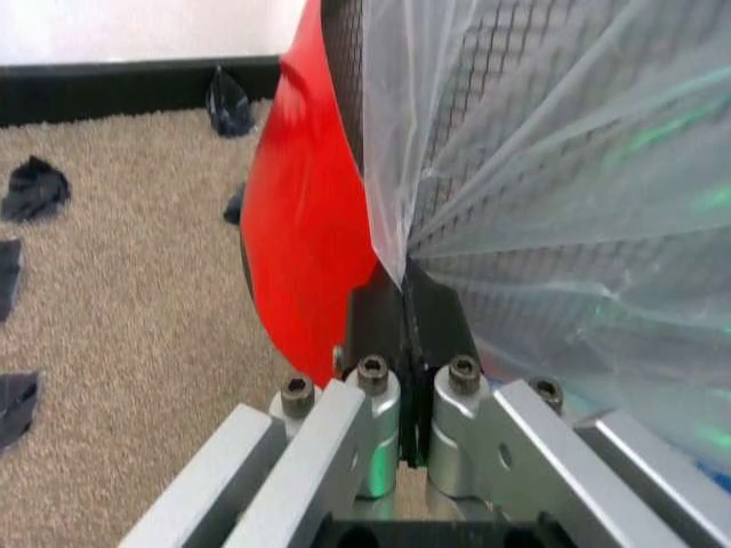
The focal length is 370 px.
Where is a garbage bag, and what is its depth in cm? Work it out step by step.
Location: (226, 102)
Edges: (207, 107), (246, 96)
Apparent size = √((246 - 207)² + (107 - 96)²) = 41 px
Real size ≈ 4.7 cm
Depth = focal length × real size / apparent size = 370 × 4.7 / 41 = 42.4 cm
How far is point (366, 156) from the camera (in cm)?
11.8
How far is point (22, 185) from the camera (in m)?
0.36
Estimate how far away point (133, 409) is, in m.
0.32
